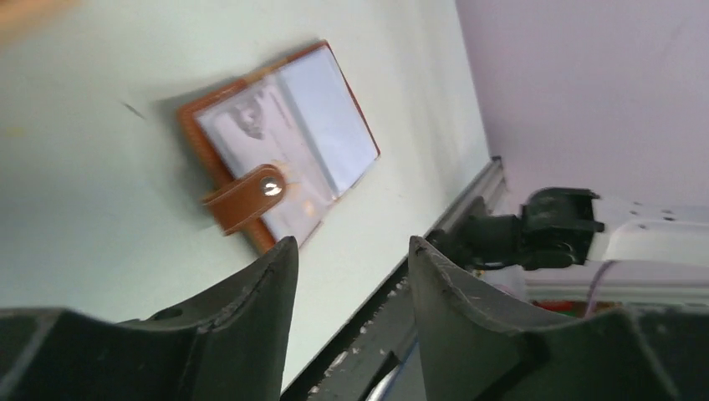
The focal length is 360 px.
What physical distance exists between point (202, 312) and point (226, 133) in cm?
13.6

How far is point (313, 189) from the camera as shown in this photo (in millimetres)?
246

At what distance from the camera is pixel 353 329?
0.264 m

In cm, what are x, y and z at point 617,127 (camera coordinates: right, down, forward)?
(45.1, -12.9, 61.4)

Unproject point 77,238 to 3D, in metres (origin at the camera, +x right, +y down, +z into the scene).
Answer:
(-0.105, 0.014, 0.134)

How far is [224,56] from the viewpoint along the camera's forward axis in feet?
0.650

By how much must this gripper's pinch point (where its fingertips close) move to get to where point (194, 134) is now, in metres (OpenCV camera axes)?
(-0.076, -0.050, 0.022)

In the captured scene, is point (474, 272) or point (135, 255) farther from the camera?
point (474, 272)

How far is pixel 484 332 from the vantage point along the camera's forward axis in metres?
0.063

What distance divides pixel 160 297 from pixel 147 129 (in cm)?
7.5

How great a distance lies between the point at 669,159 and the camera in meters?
0.591

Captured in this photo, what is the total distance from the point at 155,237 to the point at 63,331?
0.443 feet

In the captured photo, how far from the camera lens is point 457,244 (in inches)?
17.06

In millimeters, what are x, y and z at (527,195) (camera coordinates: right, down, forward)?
(352, -14, 736)

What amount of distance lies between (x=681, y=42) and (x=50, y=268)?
0.772m

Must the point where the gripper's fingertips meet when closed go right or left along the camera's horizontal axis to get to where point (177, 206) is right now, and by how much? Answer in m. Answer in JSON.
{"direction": "left", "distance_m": 0.082}

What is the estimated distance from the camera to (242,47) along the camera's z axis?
0.210 m

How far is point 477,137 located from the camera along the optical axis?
59.6cm

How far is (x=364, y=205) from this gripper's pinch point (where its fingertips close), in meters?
0.147

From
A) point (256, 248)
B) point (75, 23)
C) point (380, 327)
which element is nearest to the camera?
point (75, 23)

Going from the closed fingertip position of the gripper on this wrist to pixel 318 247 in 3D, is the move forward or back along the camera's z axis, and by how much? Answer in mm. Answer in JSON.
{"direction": "forward", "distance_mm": 94}

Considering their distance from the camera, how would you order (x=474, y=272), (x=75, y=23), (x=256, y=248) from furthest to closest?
(x=474, y=272)
(x=256, y=248)
(x=75, y=23)

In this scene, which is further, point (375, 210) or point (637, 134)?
point (637, 134)

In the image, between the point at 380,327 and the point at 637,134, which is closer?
the point at 380,327

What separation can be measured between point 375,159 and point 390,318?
13.8cm

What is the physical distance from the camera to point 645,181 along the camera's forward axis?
24.36 inches

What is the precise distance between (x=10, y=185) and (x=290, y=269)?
3.87 inches
